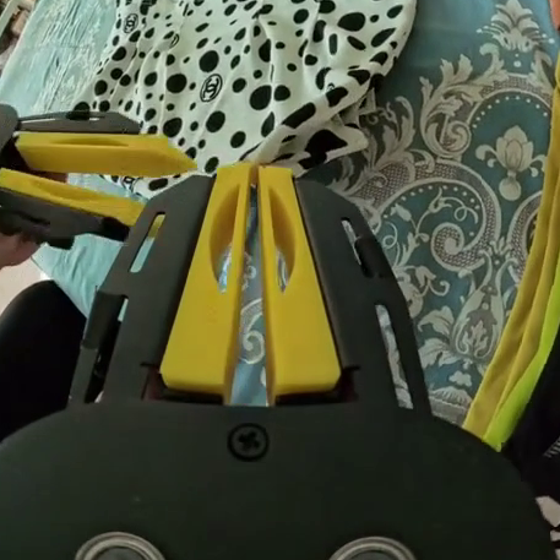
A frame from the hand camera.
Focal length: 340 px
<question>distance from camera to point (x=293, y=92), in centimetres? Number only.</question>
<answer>37.5</answer>
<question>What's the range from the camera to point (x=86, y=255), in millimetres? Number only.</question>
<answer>549</answer>
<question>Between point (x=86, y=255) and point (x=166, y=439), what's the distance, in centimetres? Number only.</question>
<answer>59.2</answer>
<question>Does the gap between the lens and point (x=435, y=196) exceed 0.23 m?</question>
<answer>Yep.</answer>
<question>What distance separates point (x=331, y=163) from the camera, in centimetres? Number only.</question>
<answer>37.0</answer>
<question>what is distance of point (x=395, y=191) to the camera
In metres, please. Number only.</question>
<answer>0.340</answer>
